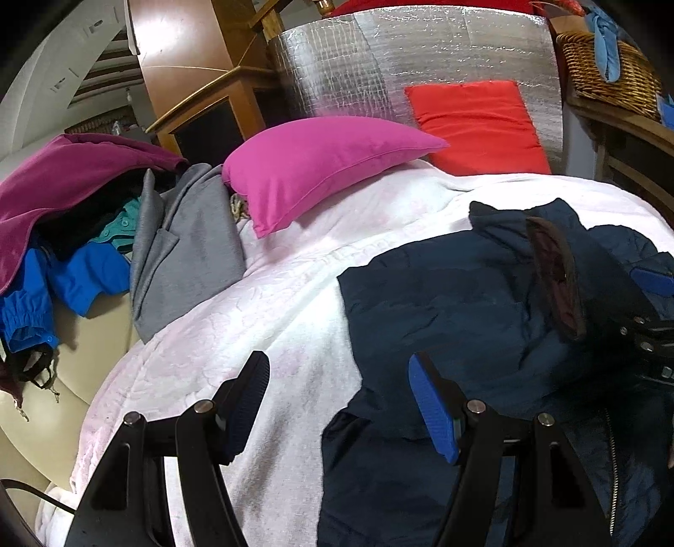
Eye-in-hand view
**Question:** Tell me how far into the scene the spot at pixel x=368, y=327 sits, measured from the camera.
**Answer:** Roughly 20.9 cm.

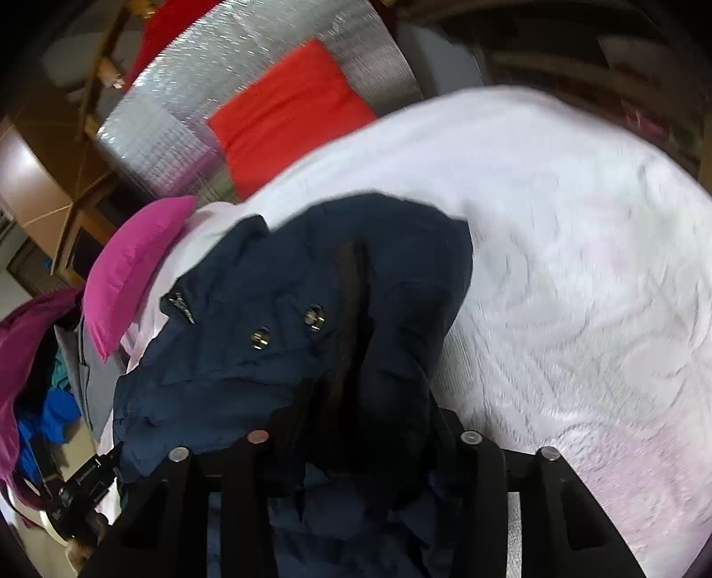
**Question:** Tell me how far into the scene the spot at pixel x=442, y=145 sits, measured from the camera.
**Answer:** Roughly 26.9 cm.

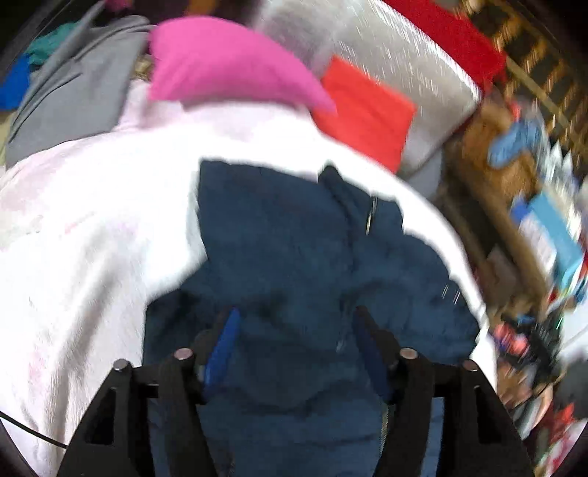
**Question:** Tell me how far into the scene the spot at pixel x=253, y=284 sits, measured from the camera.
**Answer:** Roughly 18.9 cm.

